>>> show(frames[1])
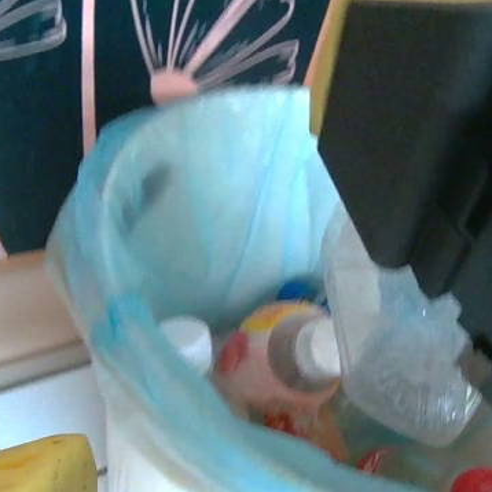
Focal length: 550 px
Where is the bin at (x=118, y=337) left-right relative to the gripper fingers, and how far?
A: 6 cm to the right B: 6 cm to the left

B: 6 cm to the left

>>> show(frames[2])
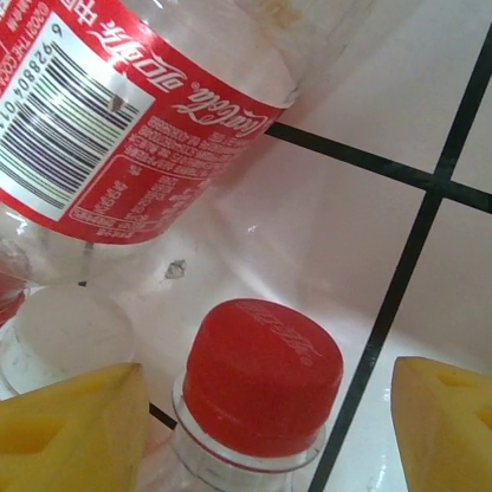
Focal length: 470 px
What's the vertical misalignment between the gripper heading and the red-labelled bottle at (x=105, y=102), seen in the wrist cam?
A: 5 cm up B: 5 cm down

A: 5 cm up

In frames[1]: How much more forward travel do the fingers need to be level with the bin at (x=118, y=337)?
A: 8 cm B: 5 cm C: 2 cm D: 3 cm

A: 8 cm

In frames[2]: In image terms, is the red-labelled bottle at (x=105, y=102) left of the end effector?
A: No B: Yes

B: Yes

